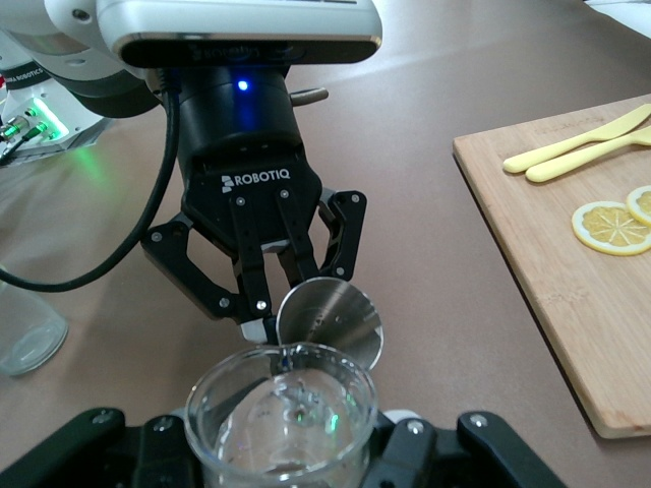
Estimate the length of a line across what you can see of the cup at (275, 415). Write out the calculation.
Actual size: about 5.2 cm
Edge pixels: (184, 415), (375, 415)
Size in the image = 375 - 184 = 191 px
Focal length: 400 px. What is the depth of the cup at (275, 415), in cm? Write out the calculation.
Distance = focal length * actual size / size in the image = 400 * 5.2 / 191 = 10.9 cm
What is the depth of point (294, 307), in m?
0.180
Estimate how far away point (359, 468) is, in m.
0.090
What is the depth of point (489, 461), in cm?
9.3
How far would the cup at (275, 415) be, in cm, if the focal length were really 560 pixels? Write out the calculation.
Distance = focal length * actual size / size in the image = 560 * 5.2 / 191 = 15.2 cm
